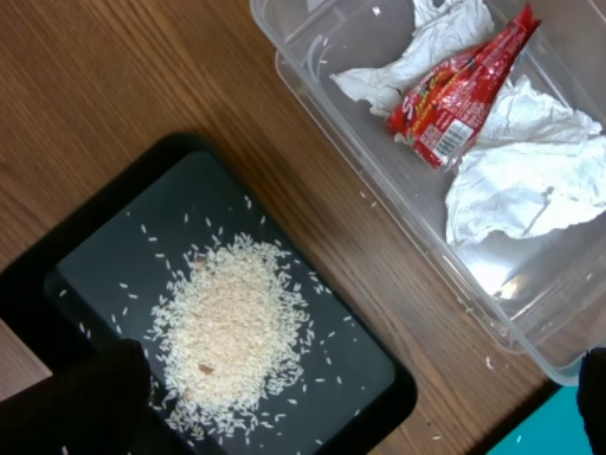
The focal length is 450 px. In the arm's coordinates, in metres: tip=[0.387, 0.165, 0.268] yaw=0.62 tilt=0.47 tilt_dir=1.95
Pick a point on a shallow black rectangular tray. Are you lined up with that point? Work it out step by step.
Shallow black rectangular tray: at (22, 288)
Where the gripper would land: (323, 248)
Offset right in the image ≈ -0.220 m
Offset up in the image ≈ -0.030 m
Image right, in the arm's axes = (cos(yaw), sin(yaw)) = (cos(0.62), sin(0.62)) = (0.814, 0.581)
Image up, in the arm's axes = (-sin(yaw), cos(yaw)) = (-0.581, 0.814)
Move = offset right · image right + offset up · image up = -0.220 · (0.814, 0.581) + (-0.030) · (-0.581, 0.814) = (-0.162, -0.152) m
Goal = tip + move = (0.387, 0.165) + (-0.162, -0.152) = (0.225, 0.013) m
Distance to move = √((-0.162)² + (-0.152)²) = 0.222 m
Lined up (within 0.02 m)? 0.222 ≥ 0.02, so no
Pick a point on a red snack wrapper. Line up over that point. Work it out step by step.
Red snack wrapper: at (460, 80)
Where the gripper would land: (323, 248)
Offset right in the image ≈ 0.099 m
Offset up in the image ≈ 0.128 m
Image right, in the arm's axes = (cos(yaw), sin(yaw)) = (cos(0.62), sin(0.62)) = (0.814, 0.581)
Image up, in the arm's axes = (-sin(yaw), cos(yaw)) = (-0.581, 0.814)
Move = offset right · image right + offset up · image up = 0.099 · (0.814, 0.581) + 0.128 · (-0.581, 0.814) = (0.006, 0.162) m
Goal = tip + move = (0.387, 0.165) + (0.006, 0.162) = (0.393, 0.327) m
Distance to move = √(0.006² + 0.162²) = 0.162 m
Lined up to begin with (within 0.02 m)? 0.162 ≥ 0.02, so no
